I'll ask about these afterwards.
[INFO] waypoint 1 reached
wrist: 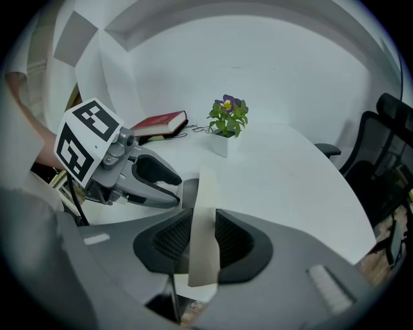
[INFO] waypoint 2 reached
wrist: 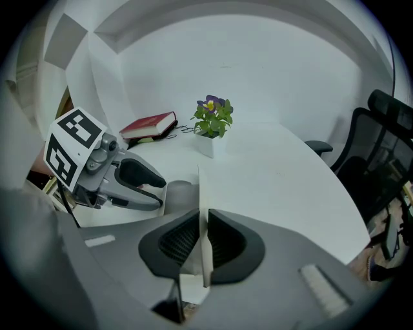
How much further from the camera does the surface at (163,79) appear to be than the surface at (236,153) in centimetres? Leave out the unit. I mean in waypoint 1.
10.7
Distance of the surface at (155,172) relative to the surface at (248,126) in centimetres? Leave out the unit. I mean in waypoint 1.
44.2
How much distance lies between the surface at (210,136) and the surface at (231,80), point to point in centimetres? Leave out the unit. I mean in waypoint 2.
32.6
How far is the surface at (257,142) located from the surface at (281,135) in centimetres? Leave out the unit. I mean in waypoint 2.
13.2
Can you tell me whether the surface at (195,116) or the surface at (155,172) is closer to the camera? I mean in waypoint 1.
surface at (155,172)
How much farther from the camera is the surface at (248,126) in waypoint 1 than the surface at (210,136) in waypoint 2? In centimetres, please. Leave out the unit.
16.3
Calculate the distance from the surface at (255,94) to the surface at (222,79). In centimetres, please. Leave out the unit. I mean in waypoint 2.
17.1
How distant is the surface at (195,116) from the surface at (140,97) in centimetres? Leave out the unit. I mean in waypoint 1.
37.9
